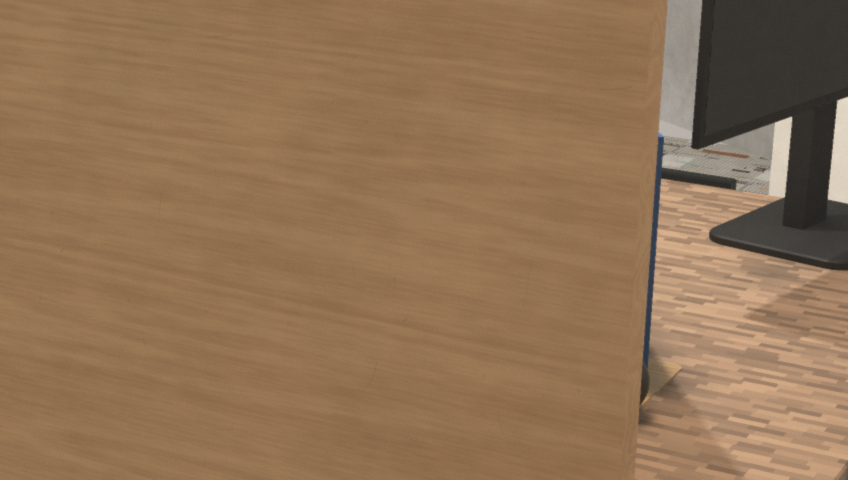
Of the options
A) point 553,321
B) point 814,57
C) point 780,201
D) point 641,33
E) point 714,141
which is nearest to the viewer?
point 641,33

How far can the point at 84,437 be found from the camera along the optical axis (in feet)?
3.323

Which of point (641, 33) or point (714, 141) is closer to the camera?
point (641, 33)

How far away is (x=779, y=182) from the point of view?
2843 mm

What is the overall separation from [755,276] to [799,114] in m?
0.209

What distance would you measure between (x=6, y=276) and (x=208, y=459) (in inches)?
6.22

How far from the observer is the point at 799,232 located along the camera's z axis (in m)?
1.927

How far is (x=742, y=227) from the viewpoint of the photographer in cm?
193.9

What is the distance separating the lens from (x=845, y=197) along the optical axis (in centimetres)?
279.9

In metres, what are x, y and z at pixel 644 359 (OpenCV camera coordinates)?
(0.181, 0.098, 1.474)

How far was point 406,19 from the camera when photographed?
2.792 feet

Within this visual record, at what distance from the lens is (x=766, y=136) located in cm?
594.0

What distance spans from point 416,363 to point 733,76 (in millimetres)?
896

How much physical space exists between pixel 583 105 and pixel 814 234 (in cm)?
115.6

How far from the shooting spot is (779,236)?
1910 mm

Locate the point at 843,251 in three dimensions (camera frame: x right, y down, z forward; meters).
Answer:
(0.436, 0.012, 1.865)

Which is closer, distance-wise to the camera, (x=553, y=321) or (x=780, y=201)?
(x=553, y=321)

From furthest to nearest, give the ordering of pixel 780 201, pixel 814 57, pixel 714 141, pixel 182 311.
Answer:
pixel 780 201
pixel 814 57
pixel 714 141
pixel 182 311

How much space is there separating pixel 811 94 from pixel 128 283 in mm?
1065

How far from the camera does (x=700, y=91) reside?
1.672 m

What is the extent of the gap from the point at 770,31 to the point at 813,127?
0.186 meters

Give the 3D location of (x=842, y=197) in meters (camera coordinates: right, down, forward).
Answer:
(0.653, -0.066, 2.801)
